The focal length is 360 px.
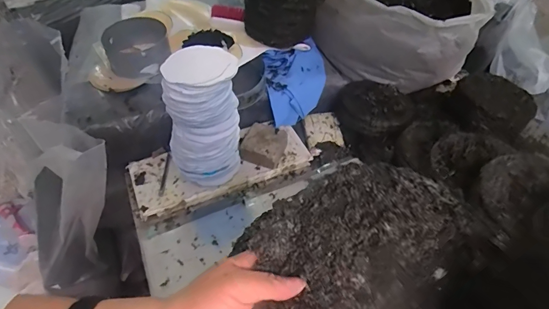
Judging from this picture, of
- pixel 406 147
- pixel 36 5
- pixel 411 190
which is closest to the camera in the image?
pixel 411 190

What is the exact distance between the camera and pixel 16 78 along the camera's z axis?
1.178 m

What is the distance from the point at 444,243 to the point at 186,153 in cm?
58.9

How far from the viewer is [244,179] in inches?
34.92

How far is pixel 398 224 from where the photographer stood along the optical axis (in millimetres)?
294

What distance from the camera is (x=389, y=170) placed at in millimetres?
289

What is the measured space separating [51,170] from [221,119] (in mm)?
469

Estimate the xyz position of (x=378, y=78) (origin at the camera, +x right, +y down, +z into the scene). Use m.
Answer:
(0.305, -0.225, 1.074)

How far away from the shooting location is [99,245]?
1.032 metres

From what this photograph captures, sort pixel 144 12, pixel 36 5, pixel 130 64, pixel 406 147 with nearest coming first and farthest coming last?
pixel 406 147 → pixel 130 64 → pixel 144 12 → pixel 36 5

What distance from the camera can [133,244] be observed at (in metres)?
1.048

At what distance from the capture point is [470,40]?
3.256ft

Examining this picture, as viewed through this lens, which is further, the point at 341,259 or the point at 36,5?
the point at 36,5

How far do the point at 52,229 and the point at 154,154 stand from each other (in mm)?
330

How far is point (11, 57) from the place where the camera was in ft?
3.688

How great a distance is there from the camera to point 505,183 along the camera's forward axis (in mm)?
667

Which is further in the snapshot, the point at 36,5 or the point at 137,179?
the point at 36,5

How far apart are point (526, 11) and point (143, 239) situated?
4.510ft

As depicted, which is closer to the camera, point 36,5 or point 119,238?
point 119,238

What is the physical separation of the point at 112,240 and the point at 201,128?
526 mm

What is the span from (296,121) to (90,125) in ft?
1.775

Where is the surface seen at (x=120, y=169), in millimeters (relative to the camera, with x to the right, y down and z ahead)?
(-419, 41, 982)

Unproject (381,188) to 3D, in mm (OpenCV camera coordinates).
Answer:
(84, 27, 291)
